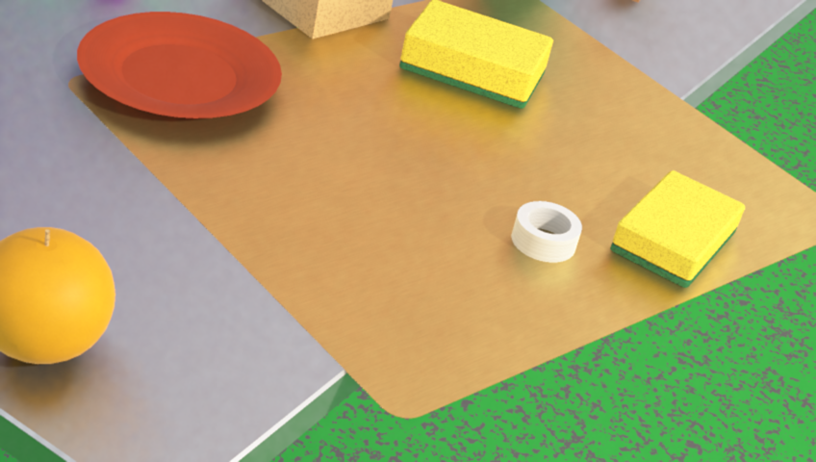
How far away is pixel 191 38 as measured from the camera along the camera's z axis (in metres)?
1.20

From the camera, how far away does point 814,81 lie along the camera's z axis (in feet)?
11.34

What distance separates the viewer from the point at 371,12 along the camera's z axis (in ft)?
4.19

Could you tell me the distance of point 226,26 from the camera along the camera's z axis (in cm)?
120.8

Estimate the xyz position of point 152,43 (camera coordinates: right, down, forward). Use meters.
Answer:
(-0.204, -0.149, 1.183)

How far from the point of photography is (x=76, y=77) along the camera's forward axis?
1.13 meters

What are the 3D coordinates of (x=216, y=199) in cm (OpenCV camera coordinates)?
(-13.5, -2.2, 103.8)

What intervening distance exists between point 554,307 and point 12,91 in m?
0.43

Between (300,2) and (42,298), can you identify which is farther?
(300,2)

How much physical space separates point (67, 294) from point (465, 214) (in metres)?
0.34

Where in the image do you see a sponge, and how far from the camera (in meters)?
(677, 228), 1.068 meters

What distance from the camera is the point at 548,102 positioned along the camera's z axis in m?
1.23

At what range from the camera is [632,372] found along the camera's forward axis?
247.7cm

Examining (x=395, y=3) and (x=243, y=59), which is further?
(x=395, y=3)

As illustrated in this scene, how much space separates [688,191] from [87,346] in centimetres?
48.0

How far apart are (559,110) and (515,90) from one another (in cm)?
4.4

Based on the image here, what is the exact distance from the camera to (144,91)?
112.5 cm

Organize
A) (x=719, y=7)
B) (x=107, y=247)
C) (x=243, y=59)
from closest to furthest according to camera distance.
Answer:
(x=107, y=247), (x=243, y=59), (x=719, y=7)
